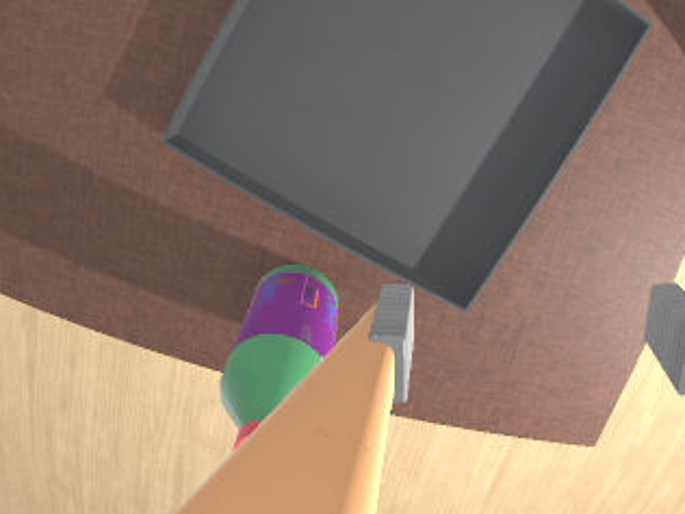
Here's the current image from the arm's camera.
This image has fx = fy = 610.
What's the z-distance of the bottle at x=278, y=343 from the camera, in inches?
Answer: The bottle at x=278, y=343 sits about 14.4 in away.
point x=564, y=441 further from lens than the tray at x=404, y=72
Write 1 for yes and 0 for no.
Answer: 1
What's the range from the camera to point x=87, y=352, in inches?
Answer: Roughly 51.2 in.
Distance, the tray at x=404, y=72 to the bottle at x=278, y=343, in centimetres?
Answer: roughly 20.8 cm
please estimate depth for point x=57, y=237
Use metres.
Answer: 0.486 m from the camera.
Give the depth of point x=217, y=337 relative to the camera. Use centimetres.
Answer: It's 51.0 cm away.
